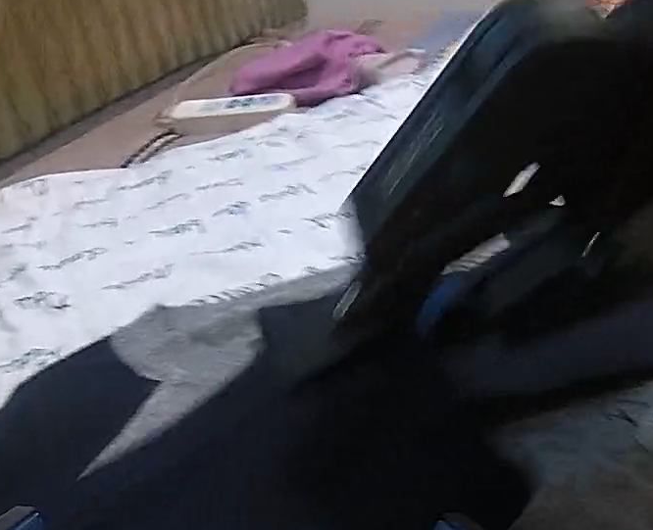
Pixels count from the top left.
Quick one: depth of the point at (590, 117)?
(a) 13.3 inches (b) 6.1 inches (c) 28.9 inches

b

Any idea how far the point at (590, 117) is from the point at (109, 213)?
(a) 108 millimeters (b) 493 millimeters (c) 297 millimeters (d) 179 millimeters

b

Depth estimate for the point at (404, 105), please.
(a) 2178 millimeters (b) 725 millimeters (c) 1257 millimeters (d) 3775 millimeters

b

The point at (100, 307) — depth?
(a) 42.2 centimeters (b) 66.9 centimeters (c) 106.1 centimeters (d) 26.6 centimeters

a

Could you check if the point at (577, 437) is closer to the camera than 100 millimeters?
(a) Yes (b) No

b

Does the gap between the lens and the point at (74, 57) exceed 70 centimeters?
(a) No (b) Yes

b

